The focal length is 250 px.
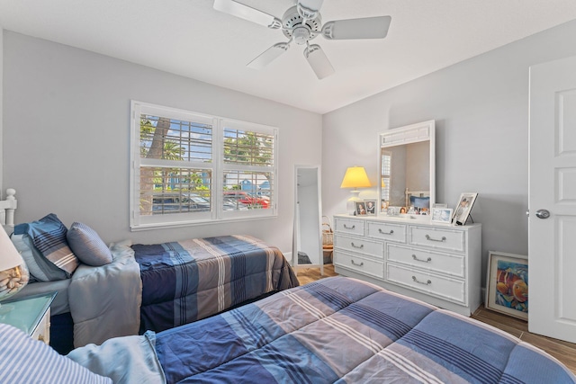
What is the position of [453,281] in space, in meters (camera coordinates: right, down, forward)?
(1.55, 0.84, 2.31)

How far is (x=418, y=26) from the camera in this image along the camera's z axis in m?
2.03

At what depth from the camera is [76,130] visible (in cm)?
238

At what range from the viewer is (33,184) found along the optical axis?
7.29 feet

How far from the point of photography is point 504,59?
234cm

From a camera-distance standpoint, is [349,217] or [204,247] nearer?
[204,247]

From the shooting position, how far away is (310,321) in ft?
3.63

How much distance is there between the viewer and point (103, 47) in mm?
2359

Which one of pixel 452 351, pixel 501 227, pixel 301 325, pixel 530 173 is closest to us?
pixel 452 351

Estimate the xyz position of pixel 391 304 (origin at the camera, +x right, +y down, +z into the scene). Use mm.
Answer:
(519, 562, 1228)

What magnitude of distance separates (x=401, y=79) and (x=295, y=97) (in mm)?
1409

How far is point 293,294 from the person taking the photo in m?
1.37

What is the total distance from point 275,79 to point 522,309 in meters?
3.41

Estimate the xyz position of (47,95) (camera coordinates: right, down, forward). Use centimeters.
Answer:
(-221, -88, 226)

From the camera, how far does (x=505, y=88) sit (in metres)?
2.35

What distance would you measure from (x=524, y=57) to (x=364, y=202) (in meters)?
2.06

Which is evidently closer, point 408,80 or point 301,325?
point 301,325

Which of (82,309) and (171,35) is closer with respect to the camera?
(82,309)

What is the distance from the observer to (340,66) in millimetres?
2691

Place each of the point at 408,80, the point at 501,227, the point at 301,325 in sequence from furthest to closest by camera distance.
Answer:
the point at 408,80, the point at 501,227, the point at 301,325

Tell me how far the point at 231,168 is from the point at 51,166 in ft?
5.86

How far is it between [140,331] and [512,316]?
3177 mm

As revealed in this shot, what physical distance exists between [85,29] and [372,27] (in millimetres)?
2343
